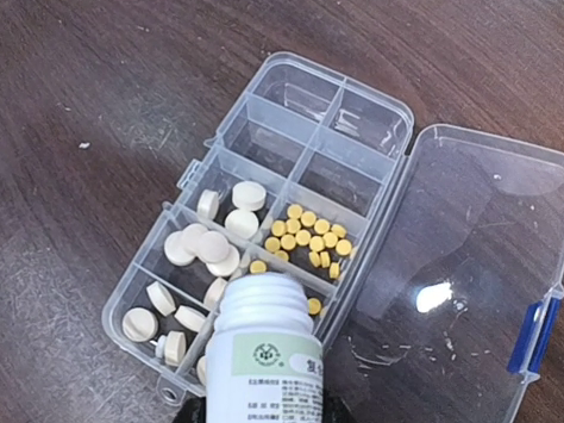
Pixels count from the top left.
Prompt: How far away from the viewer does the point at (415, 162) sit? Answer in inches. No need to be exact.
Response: 6 in

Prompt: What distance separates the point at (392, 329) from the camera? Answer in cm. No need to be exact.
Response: 14 cm

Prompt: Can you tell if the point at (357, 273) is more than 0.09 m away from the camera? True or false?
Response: true

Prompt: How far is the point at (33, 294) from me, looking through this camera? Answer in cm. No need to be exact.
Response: 14 cm

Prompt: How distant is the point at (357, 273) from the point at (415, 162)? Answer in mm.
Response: 52 mm

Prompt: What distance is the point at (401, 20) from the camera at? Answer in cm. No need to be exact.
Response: 19 cm

